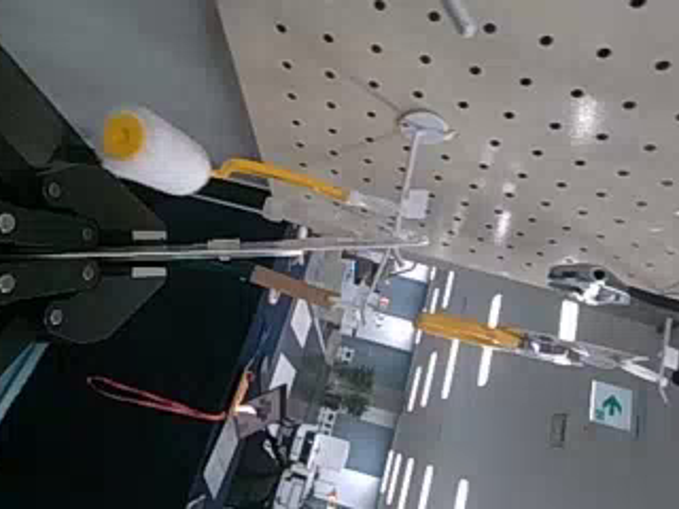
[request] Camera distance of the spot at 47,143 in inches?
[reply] approximately 20.6in
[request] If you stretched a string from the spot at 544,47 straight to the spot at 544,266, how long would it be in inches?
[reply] approximately 10.8in
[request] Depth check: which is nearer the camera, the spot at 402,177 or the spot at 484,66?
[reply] the spot at 484,66
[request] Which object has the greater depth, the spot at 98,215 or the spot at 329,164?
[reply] the spot at 329,164
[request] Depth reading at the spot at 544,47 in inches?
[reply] approximately 9.2in
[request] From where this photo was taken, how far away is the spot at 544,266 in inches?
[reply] approximately 18.0in
